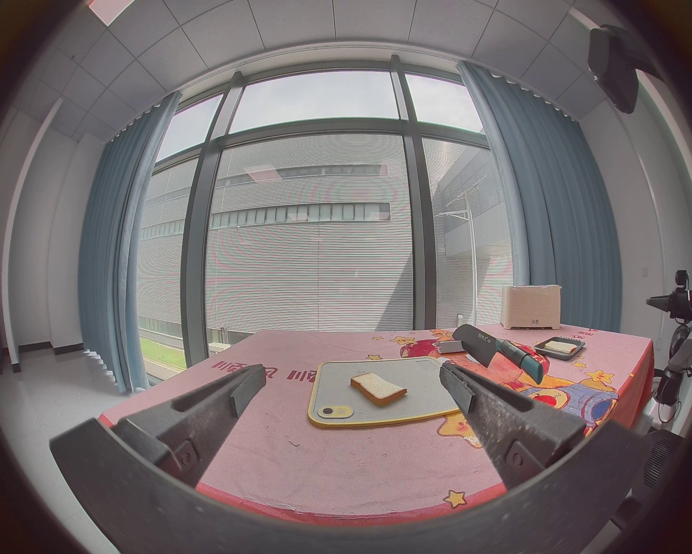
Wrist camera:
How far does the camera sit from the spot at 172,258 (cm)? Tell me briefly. About 113.3 centimeters from the camera.
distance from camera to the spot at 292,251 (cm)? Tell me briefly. Roughly 109.9 centimeters.
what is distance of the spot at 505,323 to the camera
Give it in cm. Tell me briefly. Depth: 56.5 centimeters.
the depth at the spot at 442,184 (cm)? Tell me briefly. 103.2 centimeters or so.
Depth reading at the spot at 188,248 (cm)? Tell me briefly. 100.4 centimeters, roughly.
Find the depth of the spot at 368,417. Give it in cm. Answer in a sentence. The depth is 20.7 centimeters.
